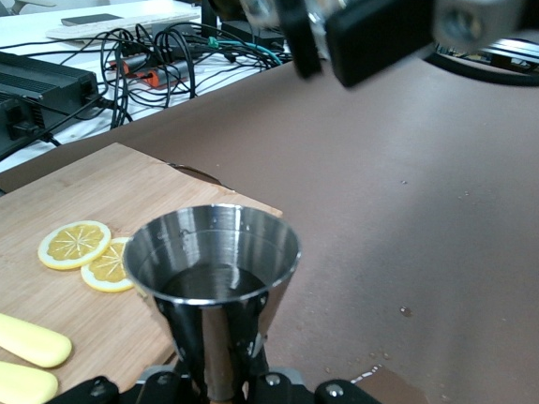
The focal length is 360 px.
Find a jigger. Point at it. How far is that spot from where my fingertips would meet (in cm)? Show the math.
Where the fingertips would meet: at (226, 351), depth ~ 16.4 cm
Jigger: at (215, 264), depth ~ 12.2 cm
Forward = object depth - fingertip depth = 12.2 - 16.4 = -4.2 cm
Right of the fingertips ~ -0.1 cm
Down from the fingertips ~ -4.5 cm
Distance = sqrt(forward**2 + right**2 + down**2) = sqrt((-4.2)**2 + (-0.1)**2 + (-4.5)**2) = 6.2 cm
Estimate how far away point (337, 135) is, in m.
0.59
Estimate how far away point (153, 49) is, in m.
0.71
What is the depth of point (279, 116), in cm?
62.1
